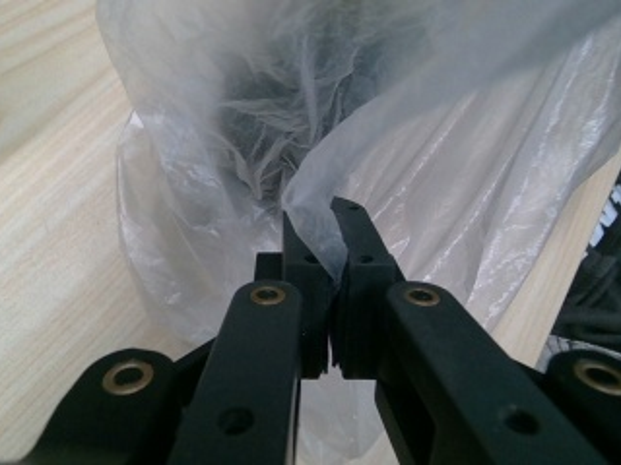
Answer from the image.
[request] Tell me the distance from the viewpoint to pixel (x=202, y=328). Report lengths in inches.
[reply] About 5.8 in
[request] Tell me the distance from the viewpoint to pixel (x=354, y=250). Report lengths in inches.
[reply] About 3.5 in
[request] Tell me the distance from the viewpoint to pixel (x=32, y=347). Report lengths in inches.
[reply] About 5.4 in
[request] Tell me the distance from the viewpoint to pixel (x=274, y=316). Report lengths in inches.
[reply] About 2.8 in
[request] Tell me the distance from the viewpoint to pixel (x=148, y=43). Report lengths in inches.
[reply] About 7.3 in
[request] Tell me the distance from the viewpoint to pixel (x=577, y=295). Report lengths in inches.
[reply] About 9.5 in
